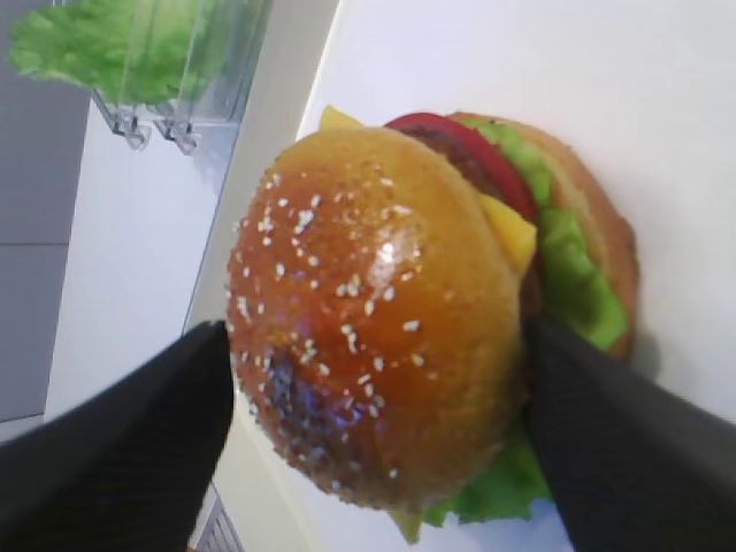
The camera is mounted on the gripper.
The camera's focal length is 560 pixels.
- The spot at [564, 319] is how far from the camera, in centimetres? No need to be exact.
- 14 cm
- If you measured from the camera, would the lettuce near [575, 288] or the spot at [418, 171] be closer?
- the spot at [418, 171]
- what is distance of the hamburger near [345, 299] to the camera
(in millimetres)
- 98 mm
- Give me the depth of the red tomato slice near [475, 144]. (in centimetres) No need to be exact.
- 14 cm
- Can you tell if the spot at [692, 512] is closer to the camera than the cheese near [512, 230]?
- yes
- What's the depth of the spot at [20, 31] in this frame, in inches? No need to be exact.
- 10 in
